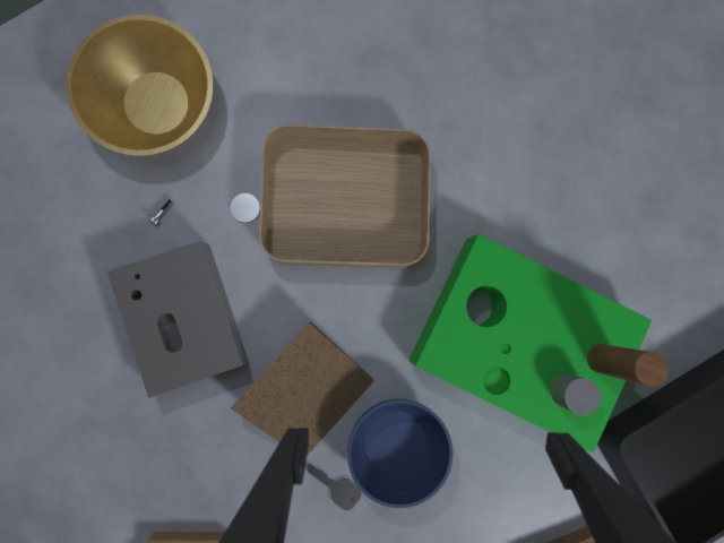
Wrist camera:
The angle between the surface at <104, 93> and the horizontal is 52 degrees.
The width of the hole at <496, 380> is 1 in.
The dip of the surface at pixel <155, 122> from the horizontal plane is 0 degrees.
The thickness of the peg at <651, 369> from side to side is 1 in.
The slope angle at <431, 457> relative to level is 60 degrees.
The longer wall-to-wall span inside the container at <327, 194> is 5 in.
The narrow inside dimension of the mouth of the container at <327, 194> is 4 in.
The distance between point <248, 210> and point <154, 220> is 3 in.
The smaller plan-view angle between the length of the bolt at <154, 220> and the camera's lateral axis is 50 degrees.
